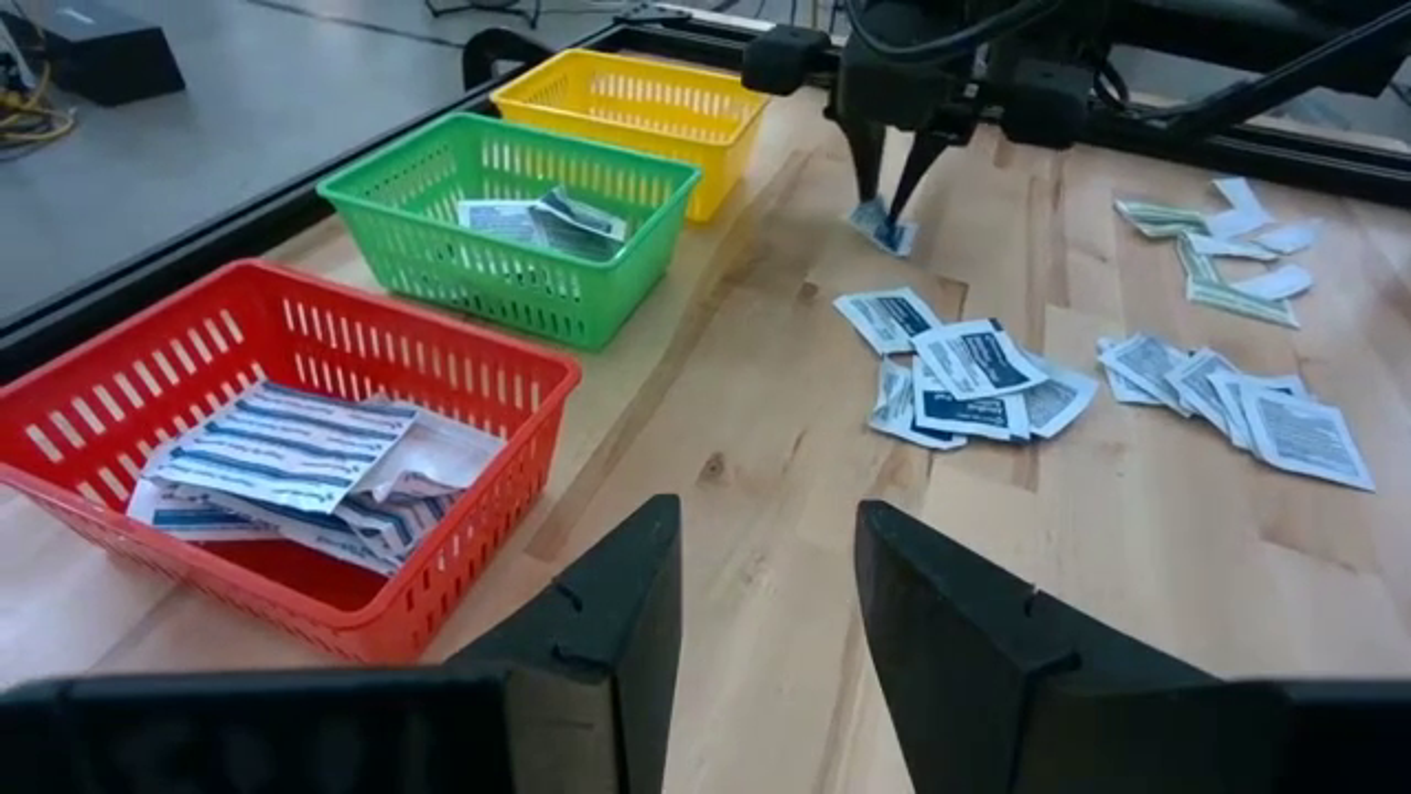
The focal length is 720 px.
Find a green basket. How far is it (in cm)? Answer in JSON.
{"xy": [561, 296], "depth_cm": 31.6}
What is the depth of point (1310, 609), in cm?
26.1
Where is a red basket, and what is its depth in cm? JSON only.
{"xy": [272, 323], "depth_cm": 28.2}
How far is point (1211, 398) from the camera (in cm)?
34.0
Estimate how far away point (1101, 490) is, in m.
0.30
